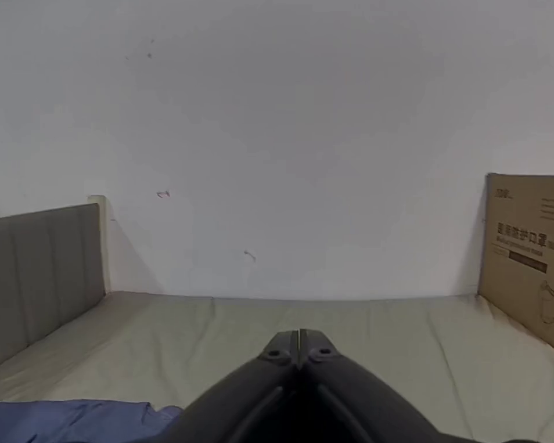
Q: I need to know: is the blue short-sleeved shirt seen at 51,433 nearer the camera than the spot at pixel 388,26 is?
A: Yes.
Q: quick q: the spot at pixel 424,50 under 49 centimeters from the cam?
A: No.
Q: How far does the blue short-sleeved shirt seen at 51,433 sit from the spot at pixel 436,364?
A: 847 millimeters.
